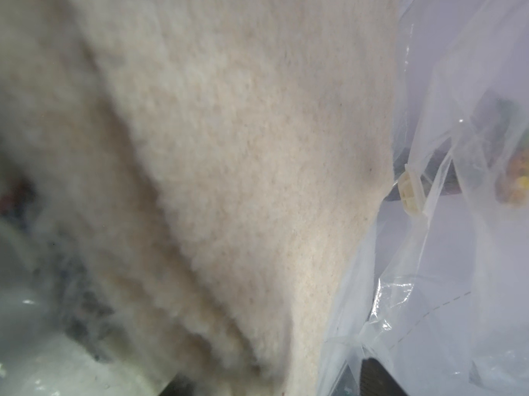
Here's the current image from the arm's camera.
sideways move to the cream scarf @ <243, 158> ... left 1.5 centimetres
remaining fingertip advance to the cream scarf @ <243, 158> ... 2.3 centimetres
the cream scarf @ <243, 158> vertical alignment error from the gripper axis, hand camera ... up 6.8 centimetres
